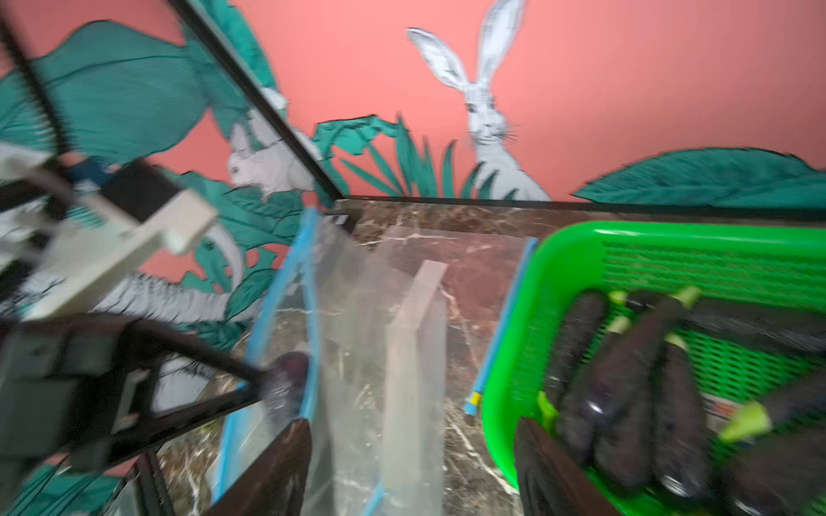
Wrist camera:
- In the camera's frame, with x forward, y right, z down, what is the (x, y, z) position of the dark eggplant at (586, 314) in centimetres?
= (32.7, 20.1, 5.2)
